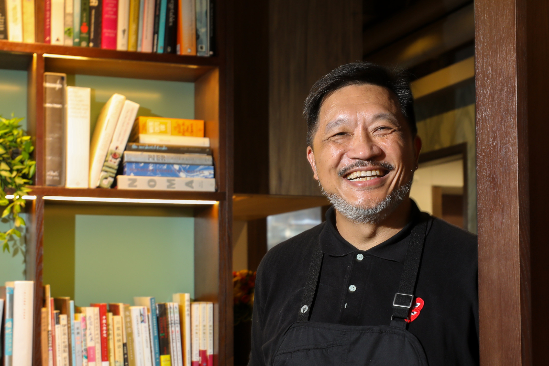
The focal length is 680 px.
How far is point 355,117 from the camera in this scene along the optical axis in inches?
64.7

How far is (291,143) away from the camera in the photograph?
2.69m

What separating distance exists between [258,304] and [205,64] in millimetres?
1014

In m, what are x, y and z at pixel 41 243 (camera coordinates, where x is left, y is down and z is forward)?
(0.75, 0.20, 2.19)

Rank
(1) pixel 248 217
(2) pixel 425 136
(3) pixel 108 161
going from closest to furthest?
(3) pixel 108 161, (1) pixel 248 217, (2) pixel 425 136

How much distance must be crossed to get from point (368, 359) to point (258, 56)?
156 centimetres

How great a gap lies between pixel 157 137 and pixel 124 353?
768 mm

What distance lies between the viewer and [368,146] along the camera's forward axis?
1.60 m

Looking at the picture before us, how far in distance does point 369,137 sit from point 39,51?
1.25 meters

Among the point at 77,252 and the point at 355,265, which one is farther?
the point at 77,252

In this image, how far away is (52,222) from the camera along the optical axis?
99.1 inches

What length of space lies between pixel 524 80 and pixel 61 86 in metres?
1.75

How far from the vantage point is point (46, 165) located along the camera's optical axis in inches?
89.3

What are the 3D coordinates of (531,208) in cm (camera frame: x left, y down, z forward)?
(-35, 3, 93)

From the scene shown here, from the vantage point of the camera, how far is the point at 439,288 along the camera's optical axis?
150 cm

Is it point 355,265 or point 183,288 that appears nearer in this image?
point 355,265

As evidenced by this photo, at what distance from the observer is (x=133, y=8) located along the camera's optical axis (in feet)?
8.08

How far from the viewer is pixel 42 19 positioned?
2.31m

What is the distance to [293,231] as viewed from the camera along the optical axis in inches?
202

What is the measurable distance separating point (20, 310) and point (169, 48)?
105 cm

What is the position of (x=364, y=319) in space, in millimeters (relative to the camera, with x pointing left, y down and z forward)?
(-204, 311, 1534)

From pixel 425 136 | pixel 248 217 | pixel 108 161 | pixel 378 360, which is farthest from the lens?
pixel 425 136

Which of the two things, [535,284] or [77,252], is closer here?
[535,284]
